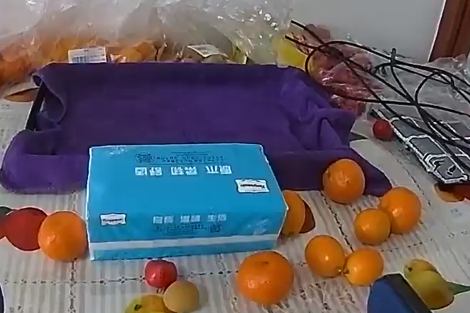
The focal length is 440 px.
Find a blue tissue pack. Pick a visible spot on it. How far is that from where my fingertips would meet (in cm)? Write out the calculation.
Where the fingertips would meet: pixel (186, 266), depth ~ 13.1 cm
Blue tissue pack: pixel (184, 199), depth ~ 32.7 cm
Forward = object depth - fingertip depth = 32.7 - 13.1 = 19.6 cm
Right of the fingertips ~ -0.2 cm
Down from the fingertips ~ 0.0 cm
Distance = sqrt(forward**2 + right**2 + down**2) = sqrt(19.6**2 + (-0.2)**2 + 0.0**2) = 19.6 cm
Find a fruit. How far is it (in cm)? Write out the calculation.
Position in the image: (61, 237)
Opposite edges: (37, 236), (86, 236)
Span in the image = 86 - 37 = 49 px
True span ~ 3.9 cm
Depth = focal length * true span / span in the image = 440 * 3.9 / 49 = 35.0 cm
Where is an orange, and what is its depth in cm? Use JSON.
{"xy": [266, 272], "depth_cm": 30.7}
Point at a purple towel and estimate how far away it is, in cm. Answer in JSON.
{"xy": [93, 103], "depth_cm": 53.2}
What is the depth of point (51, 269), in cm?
33.2
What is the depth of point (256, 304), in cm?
32.2
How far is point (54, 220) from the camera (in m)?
0.336
